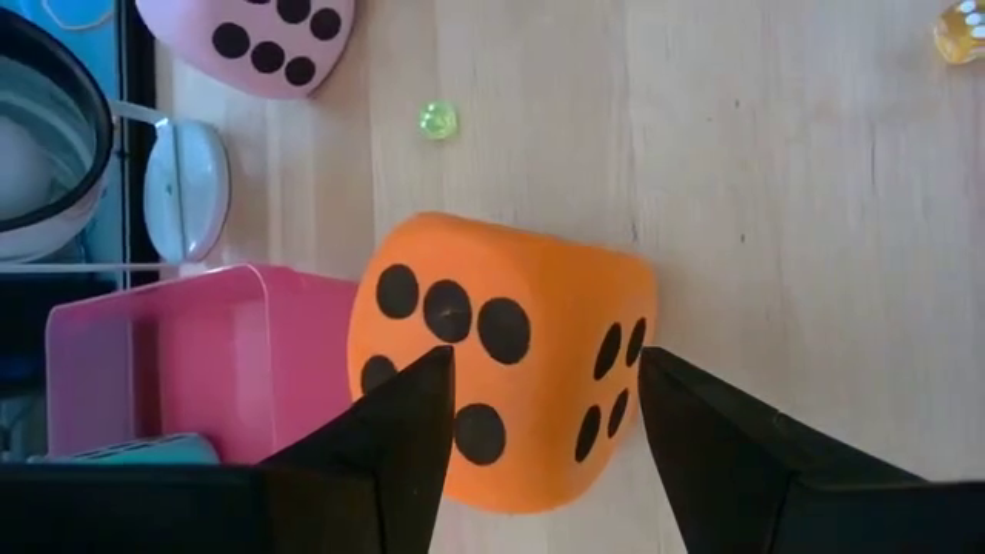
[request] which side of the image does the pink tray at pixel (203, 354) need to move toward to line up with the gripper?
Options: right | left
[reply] right
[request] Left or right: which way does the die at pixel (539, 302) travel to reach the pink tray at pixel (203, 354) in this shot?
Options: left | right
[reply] left
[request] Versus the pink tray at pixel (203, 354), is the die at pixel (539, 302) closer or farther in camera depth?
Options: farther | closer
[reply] closer
